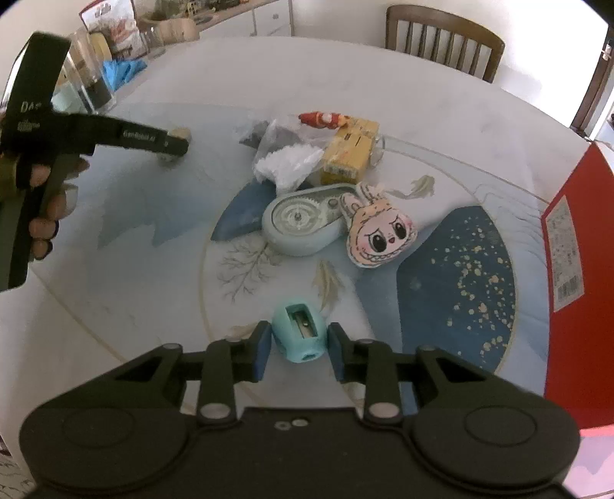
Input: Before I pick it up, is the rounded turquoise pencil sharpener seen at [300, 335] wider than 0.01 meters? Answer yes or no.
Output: yes
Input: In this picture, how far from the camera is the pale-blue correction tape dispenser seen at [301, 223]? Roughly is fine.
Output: Depth: 20 centimeters.
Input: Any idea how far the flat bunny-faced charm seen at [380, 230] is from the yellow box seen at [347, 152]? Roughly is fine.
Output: Approximately 8 centimeters.
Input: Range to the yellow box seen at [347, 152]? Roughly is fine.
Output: Depth: 21 centimeters.
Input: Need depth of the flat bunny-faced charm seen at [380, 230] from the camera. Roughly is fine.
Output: Roughly 18 centimeters from the viewpoint.
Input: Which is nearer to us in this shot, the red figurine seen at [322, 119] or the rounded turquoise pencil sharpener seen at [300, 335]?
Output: The rounded turquoise pencil sharpener is closer to the camera.
